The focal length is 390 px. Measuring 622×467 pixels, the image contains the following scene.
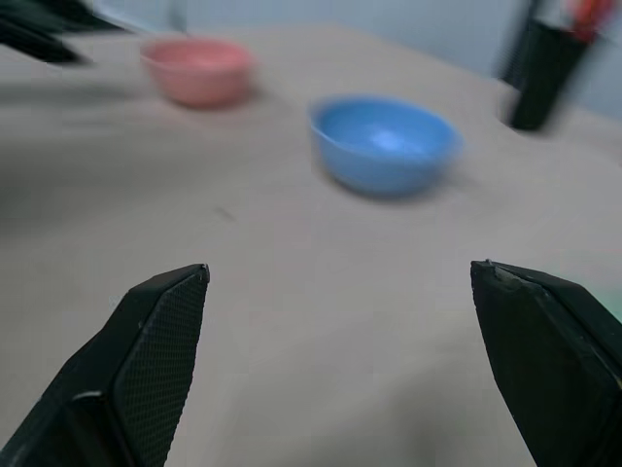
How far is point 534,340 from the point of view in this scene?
0.236ft

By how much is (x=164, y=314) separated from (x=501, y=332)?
0.071 m

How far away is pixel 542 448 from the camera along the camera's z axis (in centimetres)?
7.0

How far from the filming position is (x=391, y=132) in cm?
39.4

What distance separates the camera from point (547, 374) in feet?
0.222

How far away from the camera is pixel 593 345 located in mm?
61

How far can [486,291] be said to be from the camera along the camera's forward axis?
0.093 meters

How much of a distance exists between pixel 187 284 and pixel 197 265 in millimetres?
12

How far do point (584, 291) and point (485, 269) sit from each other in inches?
0.97

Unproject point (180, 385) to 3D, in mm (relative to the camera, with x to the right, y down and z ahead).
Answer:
(-26, 32, 80)

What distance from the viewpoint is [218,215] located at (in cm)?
31.9

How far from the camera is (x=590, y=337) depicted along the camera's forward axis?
0.062m

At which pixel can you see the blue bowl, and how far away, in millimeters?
(383, 144), 391 millimeters

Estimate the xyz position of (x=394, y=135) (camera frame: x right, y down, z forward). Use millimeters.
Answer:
(90, -100, 393)
